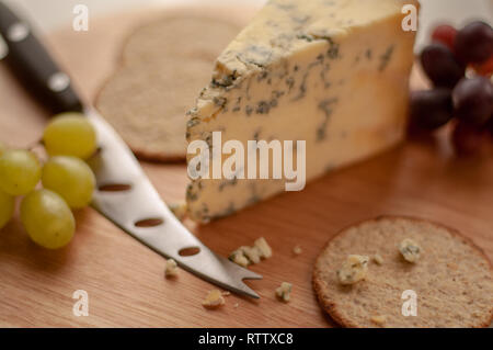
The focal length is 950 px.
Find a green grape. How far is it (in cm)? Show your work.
Pixel: (47, 218)
Edge pixels: (30, 193), (65, 245)
Span in pixels = sqrt((65 - 30)^2 + (245 - 193)^2) = 63 px
Actual span: about 2.2 cm
Distance = focal length * actual span / span in pixels = 950 * 2.2 / 63 = 33.2 cm
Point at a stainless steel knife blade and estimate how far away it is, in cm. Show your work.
Pixel: (153, 209)
Edge pixels: (86, 110), (252, 296)
Span in pixels = sqrt((252 - 86)^2 + (296 - 110)^2) = 249 px
Actual span: about 9.7 cm
Distance = focal length * actual span / span in pixels = 950 * 9.7 / 249 = 37.0 cm
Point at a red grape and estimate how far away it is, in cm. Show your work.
Pixel: (442, 65)
Edge pixels: (426, 46), (456, 82)
Span in pixels = sqrt((456 - 426)^2 + (82 - 46)^2) = 47 px
Actual span: about 1.9 cm
Distance = focal length * actual span / span in pixels = 950 * 1.9 / 47 = 38.4 cm
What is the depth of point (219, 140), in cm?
34.9
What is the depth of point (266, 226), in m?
0.368
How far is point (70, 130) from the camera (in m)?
0.372
